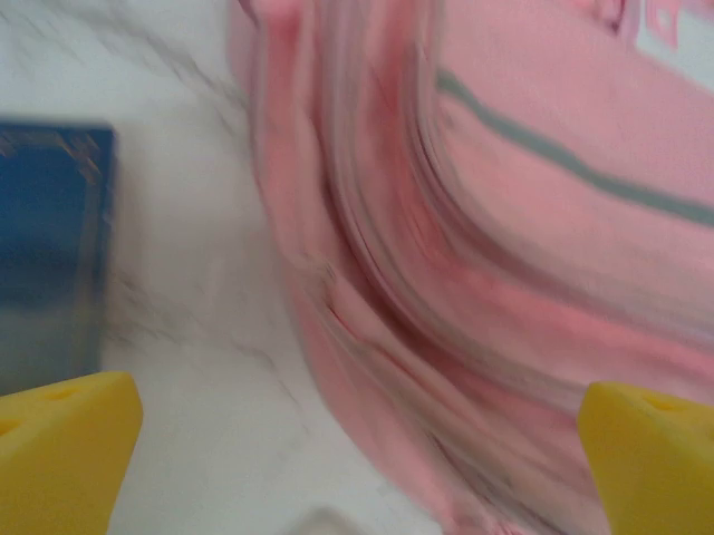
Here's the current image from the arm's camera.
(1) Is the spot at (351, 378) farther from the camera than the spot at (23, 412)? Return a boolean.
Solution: true
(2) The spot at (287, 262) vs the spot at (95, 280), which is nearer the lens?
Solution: The spot at (95, 280) is closer.
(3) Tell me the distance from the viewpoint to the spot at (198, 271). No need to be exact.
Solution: It's 0.18 m away.
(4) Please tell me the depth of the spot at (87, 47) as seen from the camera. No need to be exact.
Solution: Around 0.20 m.
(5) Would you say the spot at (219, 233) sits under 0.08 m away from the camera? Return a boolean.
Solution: false
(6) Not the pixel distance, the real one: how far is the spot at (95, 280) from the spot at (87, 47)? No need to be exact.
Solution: Looks like 0.12 m.
